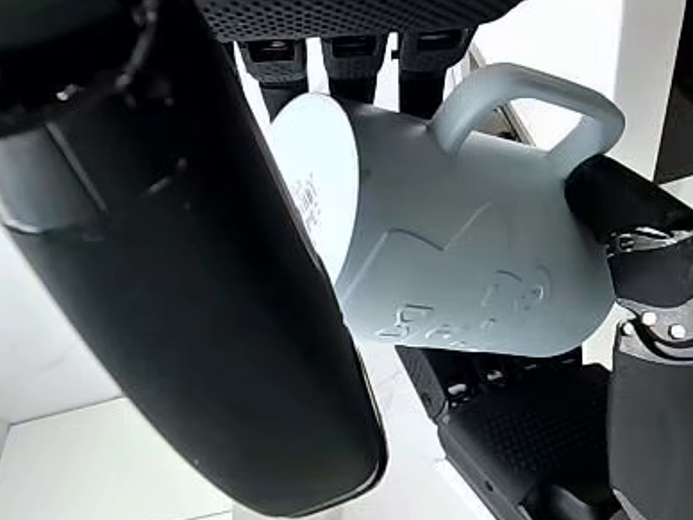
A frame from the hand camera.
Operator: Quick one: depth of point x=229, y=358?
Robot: 6.9 cm
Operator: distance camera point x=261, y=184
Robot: 6.3 cm
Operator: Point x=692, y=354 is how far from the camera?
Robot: 16.1 cm
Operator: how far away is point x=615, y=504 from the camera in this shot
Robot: 19.2 cm
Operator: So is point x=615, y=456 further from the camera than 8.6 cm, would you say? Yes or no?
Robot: Yes
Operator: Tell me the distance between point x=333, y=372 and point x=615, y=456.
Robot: 13.8 cm
